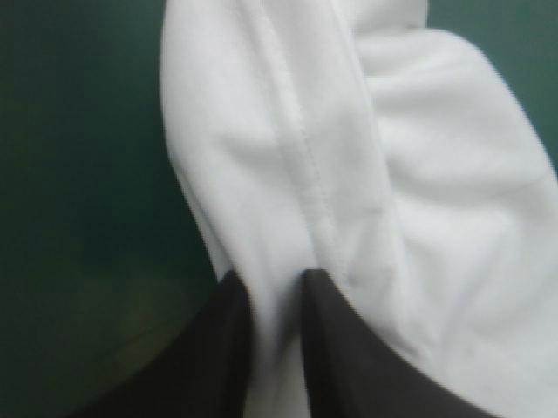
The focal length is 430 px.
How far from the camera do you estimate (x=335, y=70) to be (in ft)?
0.393

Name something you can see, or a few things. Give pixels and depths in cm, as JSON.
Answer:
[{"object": "T-shirt", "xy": [418, 175], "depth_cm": 13.2}]

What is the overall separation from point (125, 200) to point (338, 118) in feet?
0.217

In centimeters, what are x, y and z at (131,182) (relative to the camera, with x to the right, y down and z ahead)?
(-4.2, -0.2, 12.5)

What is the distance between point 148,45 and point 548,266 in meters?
0.141

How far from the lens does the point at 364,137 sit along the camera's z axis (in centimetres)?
12.4

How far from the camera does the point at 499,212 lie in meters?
0.138

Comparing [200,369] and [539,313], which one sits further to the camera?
[539,313]

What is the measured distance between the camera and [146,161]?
0.124 metres

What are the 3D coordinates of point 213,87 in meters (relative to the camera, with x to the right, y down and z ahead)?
(-0.017, -0.027, 0.116)

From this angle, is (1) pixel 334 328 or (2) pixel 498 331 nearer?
(1) pixel 334 328

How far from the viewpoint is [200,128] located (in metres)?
0.115

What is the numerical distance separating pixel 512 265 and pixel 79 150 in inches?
5.43

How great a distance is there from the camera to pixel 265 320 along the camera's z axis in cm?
12.0

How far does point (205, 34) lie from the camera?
0.376 feet

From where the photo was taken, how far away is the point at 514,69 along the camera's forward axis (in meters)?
0.125

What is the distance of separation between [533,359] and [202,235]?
11.6cm
